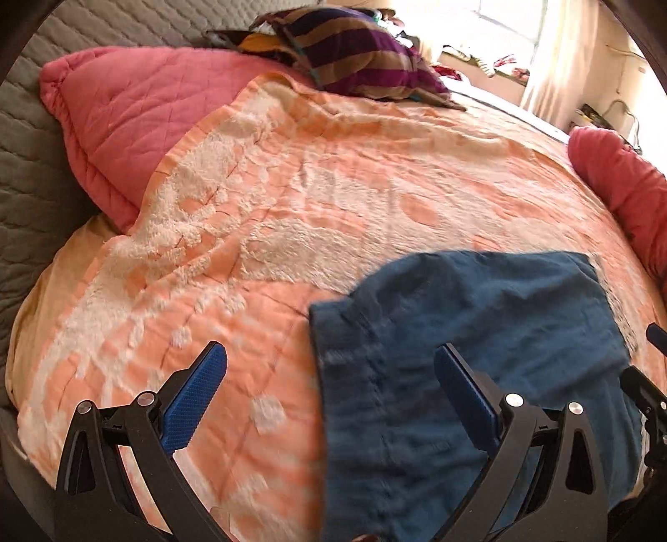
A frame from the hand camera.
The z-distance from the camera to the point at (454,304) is 0.185 metres.
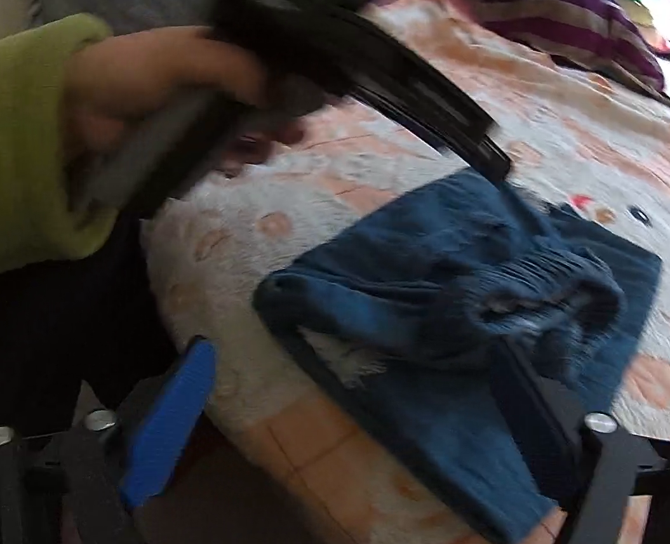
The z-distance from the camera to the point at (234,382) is 0.222 metres.
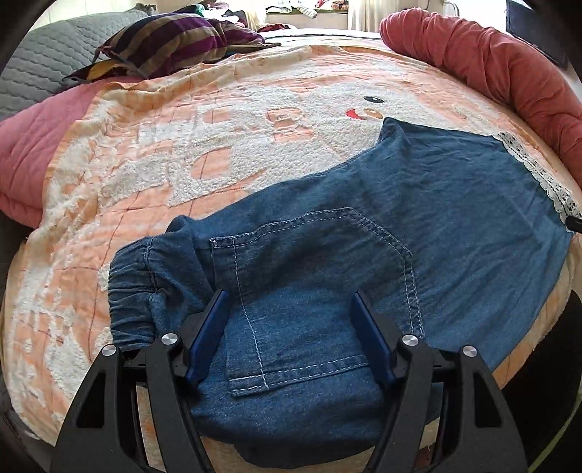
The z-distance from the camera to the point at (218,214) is 0.146 metres.
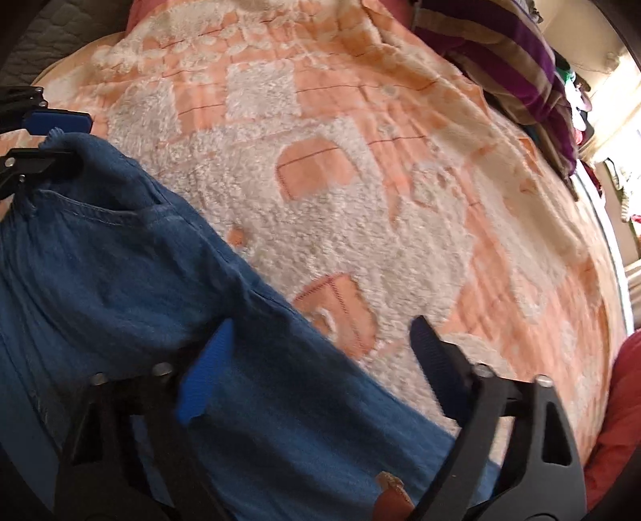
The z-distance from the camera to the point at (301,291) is 0.127 metres.
